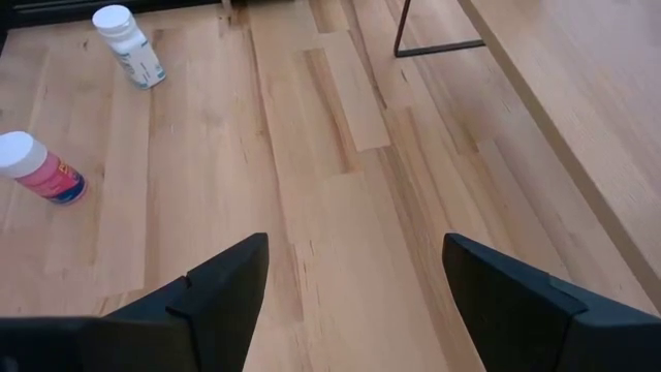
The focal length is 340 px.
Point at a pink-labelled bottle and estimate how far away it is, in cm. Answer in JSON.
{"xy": [31, 164], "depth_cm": 29.1}
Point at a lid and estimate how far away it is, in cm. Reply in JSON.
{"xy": [114, 21], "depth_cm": 35.7}
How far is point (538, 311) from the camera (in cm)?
6.5
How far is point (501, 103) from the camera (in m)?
0.418
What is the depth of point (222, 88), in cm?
42.4
